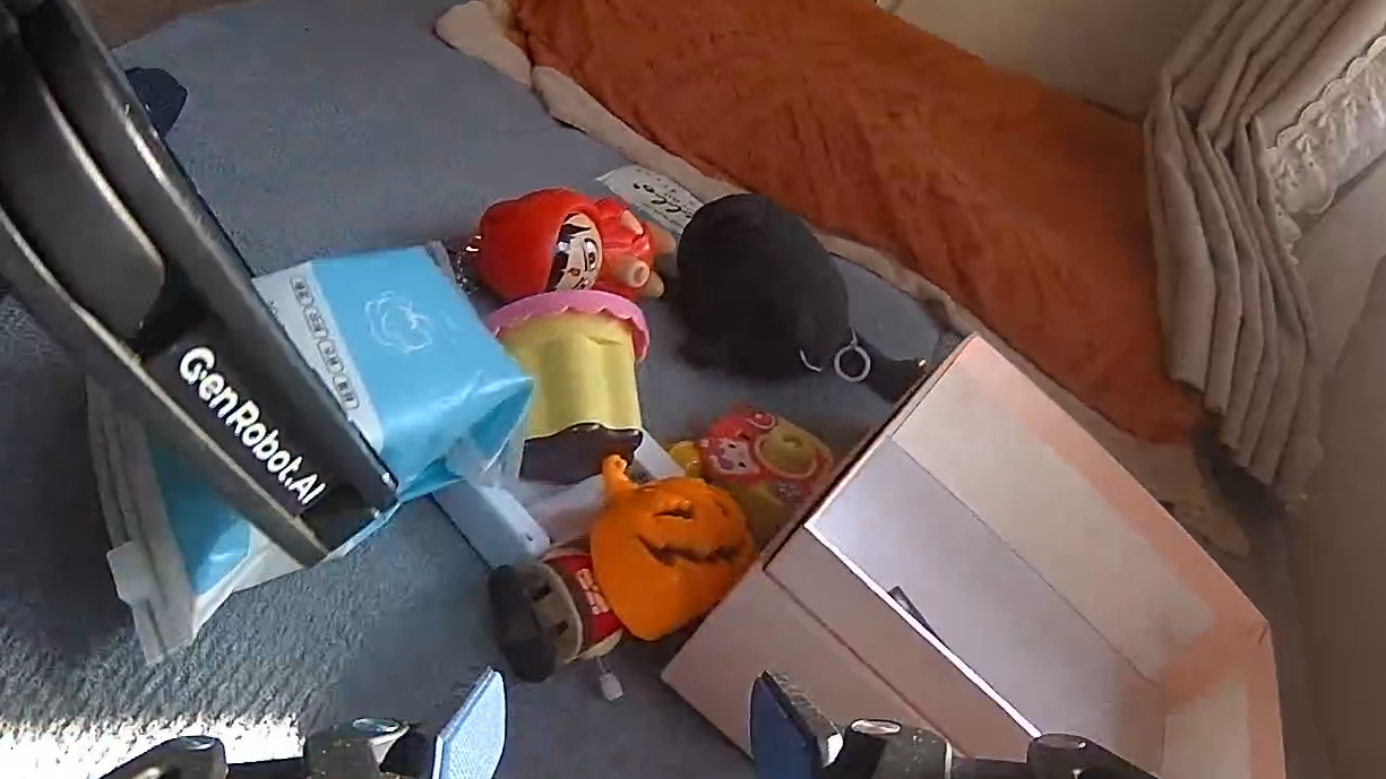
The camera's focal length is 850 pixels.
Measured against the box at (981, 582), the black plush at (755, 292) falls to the left in the image.
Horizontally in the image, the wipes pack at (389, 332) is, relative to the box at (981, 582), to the left.
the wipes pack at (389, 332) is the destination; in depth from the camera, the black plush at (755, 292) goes closer
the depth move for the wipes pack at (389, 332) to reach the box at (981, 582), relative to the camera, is farther
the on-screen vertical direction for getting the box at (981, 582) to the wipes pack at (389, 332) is up
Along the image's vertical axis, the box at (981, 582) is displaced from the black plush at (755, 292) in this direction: down.
